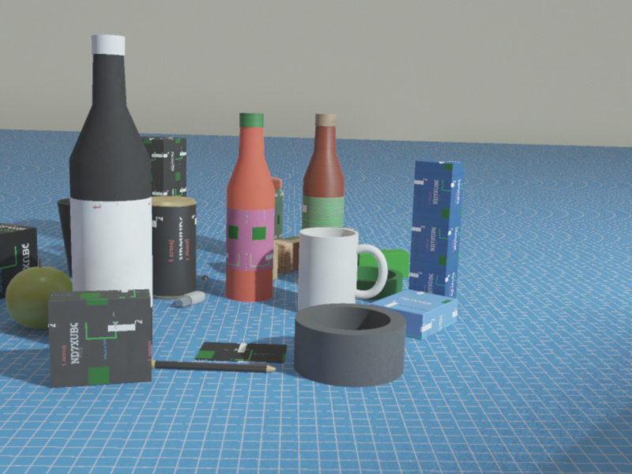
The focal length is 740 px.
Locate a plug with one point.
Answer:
(190, 299)

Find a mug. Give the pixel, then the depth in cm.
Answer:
(333,267), 85.0 cm

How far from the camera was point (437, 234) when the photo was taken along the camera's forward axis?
0.860 meters

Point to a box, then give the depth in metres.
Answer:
(99, 337), 0.632 metres

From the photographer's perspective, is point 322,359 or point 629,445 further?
point 322,359

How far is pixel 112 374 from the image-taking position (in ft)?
2.100

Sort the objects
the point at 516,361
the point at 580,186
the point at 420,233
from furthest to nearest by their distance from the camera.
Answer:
the point at 580,186, the point at 420,233, the point at 516,361

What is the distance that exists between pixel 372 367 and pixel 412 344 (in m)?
0.132

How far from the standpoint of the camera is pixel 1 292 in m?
0.899

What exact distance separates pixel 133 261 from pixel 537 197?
1.641 meters

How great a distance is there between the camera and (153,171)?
1.123m

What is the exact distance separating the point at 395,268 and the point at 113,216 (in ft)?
1.601

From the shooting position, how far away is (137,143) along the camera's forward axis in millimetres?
700

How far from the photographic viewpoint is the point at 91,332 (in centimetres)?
62.9

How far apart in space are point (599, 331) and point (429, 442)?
378mm

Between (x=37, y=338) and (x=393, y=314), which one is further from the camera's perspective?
(x=37, y=338)

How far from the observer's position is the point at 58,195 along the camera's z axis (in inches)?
72.81

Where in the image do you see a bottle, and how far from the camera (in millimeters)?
(110, 185), 681 millimeters

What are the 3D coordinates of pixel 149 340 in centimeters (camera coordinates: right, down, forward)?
(-14.4, 9.0, 64.3)

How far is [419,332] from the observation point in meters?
0.789

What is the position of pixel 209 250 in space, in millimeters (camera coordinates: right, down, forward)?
(-176, 23, 1225)
